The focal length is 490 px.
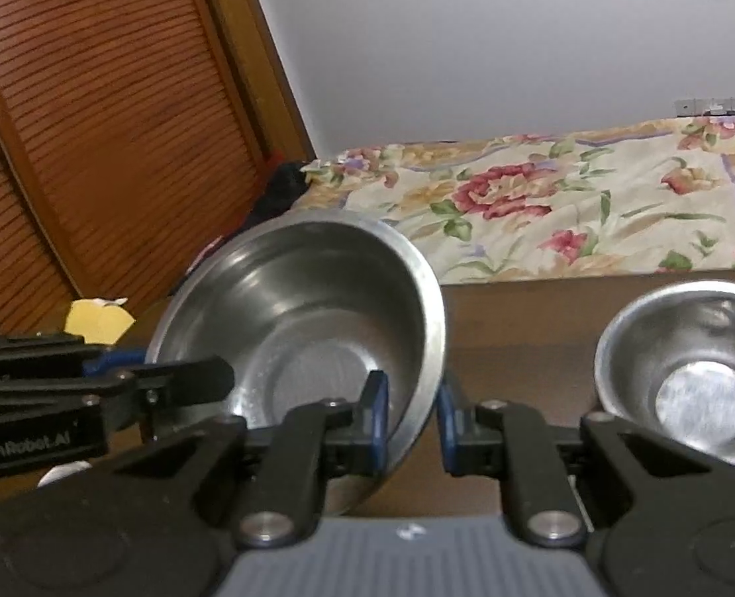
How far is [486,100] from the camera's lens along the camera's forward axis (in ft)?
6.32

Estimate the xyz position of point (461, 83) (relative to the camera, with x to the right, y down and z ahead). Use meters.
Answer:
(0.387, -0.911, 1.923)

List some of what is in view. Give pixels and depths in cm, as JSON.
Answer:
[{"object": "floral bedspread", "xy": [577, 191], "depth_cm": 98.4}, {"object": "large steel bowl", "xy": [305, 337], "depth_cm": 20.3}, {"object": "smaller steel bowl", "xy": [709, 370], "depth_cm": 23.5}, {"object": "dark wooden table", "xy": [517, 323], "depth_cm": 34.1}]

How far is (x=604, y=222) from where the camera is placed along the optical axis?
2.840ft

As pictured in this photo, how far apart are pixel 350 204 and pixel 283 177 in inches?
9.22

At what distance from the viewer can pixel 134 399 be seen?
0.16m

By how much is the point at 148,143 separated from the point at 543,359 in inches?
42.07

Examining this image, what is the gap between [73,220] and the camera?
894 mm

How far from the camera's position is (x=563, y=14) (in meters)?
1.56

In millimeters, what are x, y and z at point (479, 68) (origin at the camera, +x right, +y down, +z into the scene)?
(451, -954, 1847)

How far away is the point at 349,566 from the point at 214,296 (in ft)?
0.53

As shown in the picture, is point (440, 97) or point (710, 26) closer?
point (710, 26)

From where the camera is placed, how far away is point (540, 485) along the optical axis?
2.63 inches

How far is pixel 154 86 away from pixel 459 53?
1303mm

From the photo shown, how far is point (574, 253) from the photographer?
2.702 ft

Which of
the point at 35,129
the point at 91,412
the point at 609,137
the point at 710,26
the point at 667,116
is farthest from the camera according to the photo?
the point at 667,116

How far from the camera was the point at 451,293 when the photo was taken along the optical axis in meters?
0.40

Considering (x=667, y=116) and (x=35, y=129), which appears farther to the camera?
(x=667, y=116)
